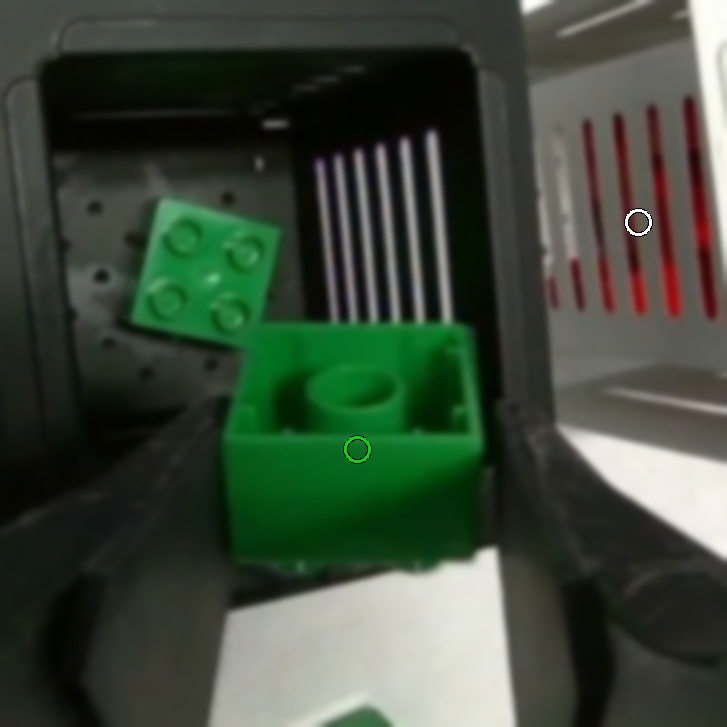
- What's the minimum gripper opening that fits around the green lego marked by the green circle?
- It's about 35mm across.
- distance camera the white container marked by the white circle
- The camera is 250mm from the white container marked by the white circle.
